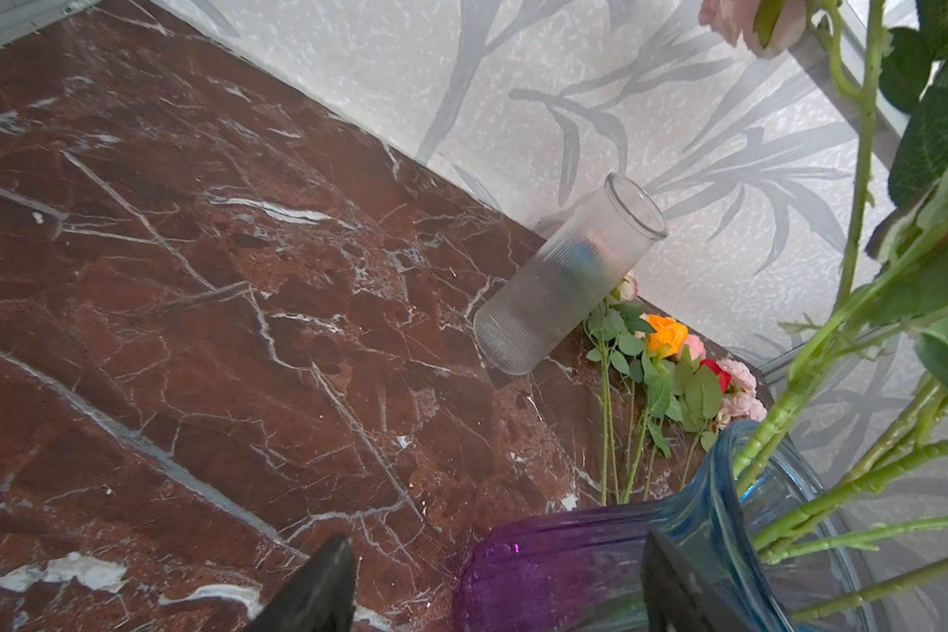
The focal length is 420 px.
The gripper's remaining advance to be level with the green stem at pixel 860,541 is 7 centimetres.
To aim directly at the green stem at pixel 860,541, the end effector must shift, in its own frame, down.
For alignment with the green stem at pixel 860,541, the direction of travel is right.
